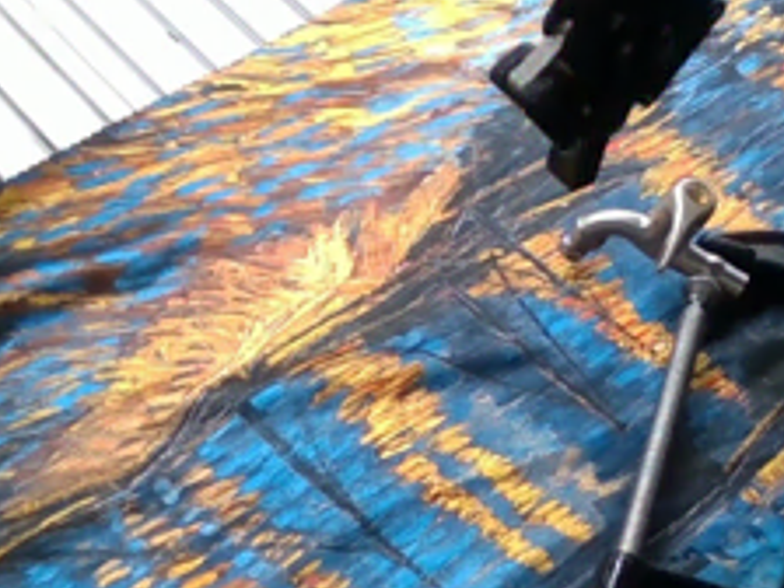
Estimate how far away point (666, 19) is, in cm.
69.7
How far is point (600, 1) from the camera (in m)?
0.669
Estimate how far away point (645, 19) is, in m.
0.699
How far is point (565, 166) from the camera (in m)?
0.756
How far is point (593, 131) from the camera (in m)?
0.737
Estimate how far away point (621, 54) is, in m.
0.689
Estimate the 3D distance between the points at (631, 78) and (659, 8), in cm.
6.8
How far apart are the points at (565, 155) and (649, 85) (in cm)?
5.0
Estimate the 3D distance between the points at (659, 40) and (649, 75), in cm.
2.5
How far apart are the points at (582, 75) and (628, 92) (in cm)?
3.8
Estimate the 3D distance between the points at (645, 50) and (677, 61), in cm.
3.7
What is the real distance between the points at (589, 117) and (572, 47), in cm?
5.3
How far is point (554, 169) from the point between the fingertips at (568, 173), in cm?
1.7
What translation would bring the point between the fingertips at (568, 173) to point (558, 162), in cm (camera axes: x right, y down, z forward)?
-0.5, -0.2, -2.0
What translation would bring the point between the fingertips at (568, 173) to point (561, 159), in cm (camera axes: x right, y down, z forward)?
-0.3, -0.3, -2.3
